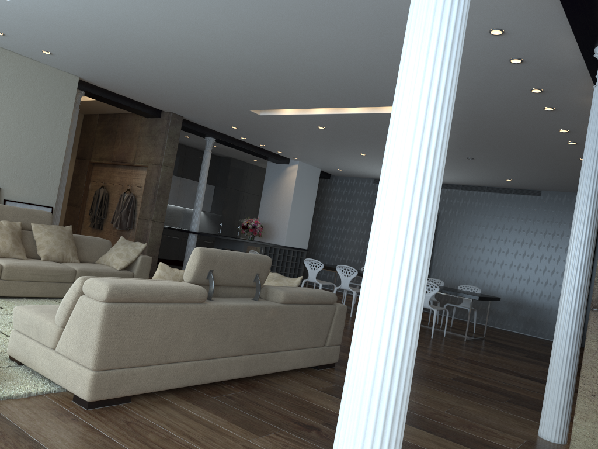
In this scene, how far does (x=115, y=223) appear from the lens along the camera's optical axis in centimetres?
977

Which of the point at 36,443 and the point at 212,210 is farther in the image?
the point at 212,210

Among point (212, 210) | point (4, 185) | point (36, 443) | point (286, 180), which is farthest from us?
point (212, 210)

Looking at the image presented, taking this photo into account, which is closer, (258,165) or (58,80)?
(58,80)

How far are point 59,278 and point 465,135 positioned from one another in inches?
222

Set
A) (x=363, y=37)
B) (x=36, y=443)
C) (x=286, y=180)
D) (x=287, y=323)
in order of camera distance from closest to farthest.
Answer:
(x=36, y=443) → (x=287, y=323) → (x=363, y=37) → (x=286, y=180)

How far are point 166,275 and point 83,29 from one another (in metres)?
3.57

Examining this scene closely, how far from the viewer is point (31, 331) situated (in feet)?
10.6

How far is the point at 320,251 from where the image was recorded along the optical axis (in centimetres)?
1388

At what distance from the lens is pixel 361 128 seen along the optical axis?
8102 mm

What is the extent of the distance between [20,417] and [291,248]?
1011 centimetres

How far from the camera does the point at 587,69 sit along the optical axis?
14.8 feet

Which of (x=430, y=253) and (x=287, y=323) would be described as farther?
(x=287, y=323)

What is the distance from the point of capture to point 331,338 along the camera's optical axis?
4.68 meters

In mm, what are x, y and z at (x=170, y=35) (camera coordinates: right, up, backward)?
(-1349, 1979, -5425)

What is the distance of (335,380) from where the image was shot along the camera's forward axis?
4.36 m

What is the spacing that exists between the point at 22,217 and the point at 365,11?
446 centimetres

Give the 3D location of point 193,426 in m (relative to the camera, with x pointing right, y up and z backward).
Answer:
(-0.58, -1.11, -2.85)

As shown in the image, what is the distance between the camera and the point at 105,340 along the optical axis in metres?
2.84

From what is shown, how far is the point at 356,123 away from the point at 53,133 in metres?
4.50

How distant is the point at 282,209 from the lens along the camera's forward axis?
1249cm

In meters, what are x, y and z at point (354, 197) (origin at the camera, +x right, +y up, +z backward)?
(1.43, 0.71, -13.46)

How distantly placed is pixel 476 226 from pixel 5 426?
10.5 metres
